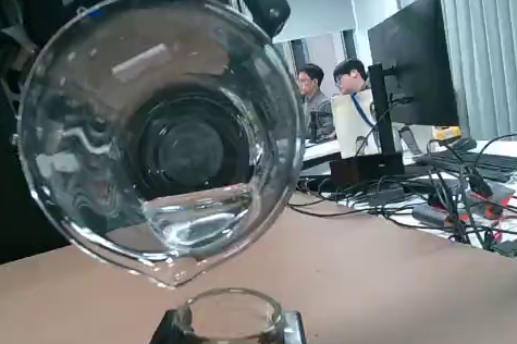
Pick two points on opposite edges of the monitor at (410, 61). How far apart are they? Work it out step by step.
Physical size ≈ 31.9 cm
Endpoints: (402, 7), (420, 124)
Size in pixels = √((420 − 402)² + (124 − 7)²) = 118 px
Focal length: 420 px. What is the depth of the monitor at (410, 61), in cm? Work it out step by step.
Distance = focal length × physical size / size in pixels = 420 × 31.9 / 118 = 113.5 cm
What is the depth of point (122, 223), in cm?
19.5
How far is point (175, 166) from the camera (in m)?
0.208
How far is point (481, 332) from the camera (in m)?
0.427
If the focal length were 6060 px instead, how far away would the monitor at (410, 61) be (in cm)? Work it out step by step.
Distance = focal length × physical size / size in pixels = 6060 × 31.9 / 118 = 1638.3 cm
